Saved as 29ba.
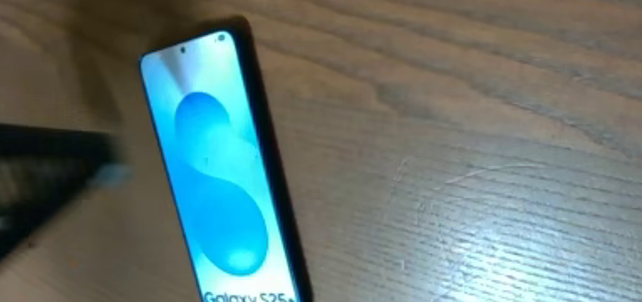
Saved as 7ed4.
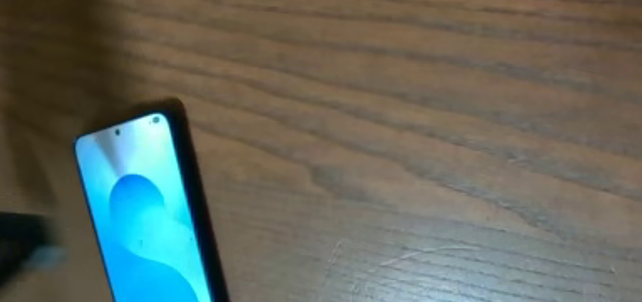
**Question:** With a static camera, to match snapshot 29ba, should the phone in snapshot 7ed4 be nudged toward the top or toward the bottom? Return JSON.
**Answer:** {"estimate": "toward the top"}

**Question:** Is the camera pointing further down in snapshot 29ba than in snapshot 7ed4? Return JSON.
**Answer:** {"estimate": "yes"}

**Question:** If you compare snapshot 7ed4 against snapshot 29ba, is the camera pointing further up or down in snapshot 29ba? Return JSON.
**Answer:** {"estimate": "down"}

